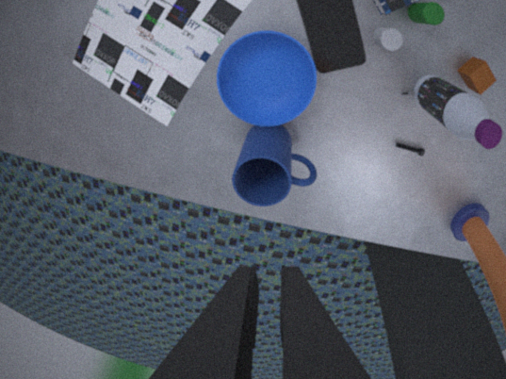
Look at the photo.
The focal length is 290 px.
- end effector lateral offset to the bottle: 0.194 m to the right.
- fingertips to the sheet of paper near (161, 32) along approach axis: 0.334 m.
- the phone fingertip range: 0.340 m.
